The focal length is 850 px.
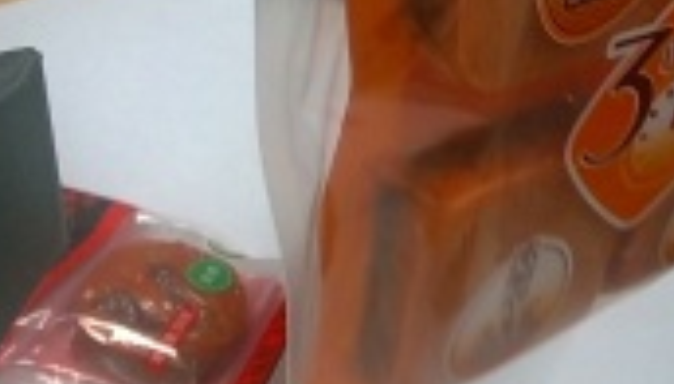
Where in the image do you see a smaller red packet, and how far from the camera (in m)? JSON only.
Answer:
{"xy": [146, 307], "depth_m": 0.304}

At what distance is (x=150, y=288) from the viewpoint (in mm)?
312

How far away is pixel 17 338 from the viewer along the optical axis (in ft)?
0.960

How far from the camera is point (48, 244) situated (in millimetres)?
93

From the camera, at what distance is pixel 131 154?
415 millimetres

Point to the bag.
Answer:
(570, 13)

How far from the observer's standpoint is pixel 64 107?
44.2 centimetres

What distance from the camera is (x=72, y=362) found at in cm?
29.3

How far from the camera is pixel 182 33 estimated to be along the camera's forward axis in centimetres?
52.9

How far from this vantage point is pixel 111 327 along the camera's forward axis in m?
0.296
